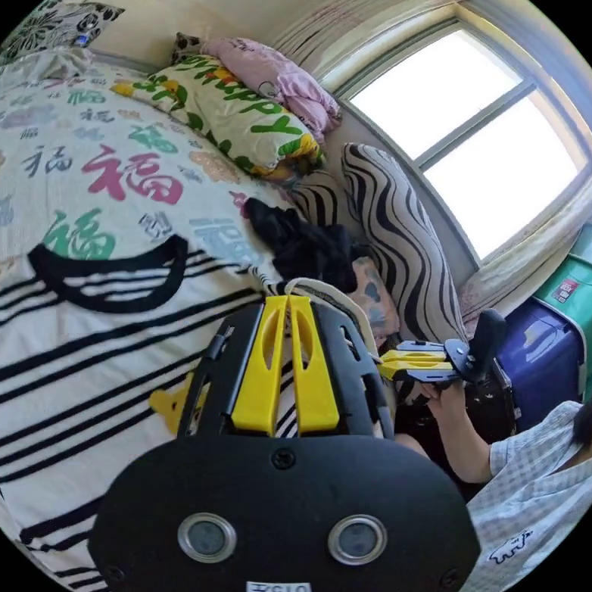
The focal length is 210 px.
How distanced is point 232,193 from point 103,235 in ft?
1.116

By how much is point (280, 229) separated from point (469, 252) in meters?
0.877

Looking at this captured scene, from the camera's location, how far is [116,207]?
21.7 cm

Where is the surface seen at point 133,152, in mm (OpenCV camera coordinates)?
(-320, -283, 283)

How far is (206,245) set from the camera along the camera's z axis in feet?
1.032

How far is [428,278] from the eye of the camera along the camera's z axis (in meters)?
0.496

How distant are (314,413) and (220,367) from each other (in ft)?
0.128

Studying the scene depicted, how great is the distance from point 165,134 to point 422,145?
1.181 meters

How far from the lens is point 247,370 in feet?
0.253

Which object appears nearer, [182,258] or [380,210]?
[182,258]

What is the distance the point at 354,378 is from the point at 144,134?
0.617 metres

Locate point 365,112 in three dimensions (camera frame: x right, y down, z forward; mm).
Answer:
(400, -1033, 890)

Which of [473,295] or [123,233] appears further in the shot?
[473,295]

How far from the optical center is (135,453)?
0.391ft

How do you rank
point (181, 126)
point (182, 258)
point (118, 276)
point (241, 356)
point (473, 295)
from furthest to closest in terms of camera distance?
point (473, 295)
point (181, 126)
point (182, 258)
point (118, 276)
point (241, 356)

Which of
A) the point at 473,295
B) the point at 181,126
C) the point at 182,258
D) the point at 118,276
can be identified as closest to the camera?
the point at 118,276

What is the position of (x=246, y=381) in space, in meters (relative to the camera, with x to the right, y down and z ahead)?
(-0.018, 0.031, 0.073)

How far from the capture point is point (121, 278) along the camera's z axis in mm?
186

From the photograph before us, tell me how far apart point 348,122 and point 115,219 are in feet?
3.548

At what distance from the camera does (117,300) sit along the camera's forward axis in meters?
0.171

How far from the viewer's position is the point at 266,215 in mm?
456

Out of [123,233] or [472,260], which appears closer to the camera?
[123,233]

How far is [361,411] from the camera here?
0.207 feet
